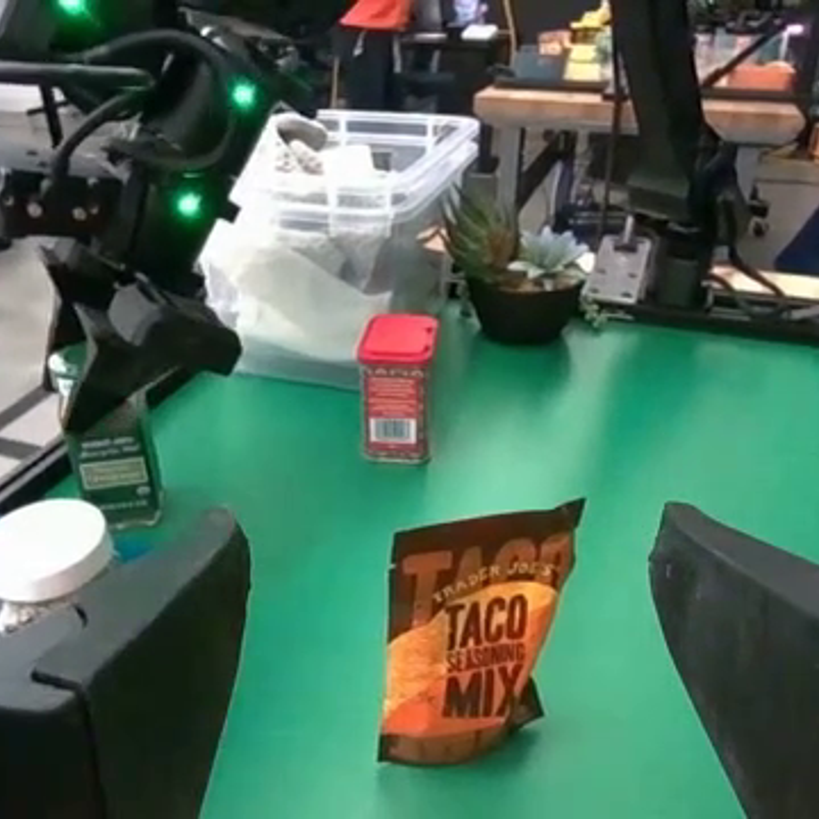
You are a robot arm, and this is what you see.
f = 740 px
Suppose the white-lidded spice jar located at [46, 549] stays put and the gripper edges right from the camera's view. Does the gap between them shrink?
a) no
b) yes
a

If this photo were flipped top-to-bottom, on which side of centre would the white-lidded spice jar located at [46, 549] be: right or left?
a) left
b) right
a

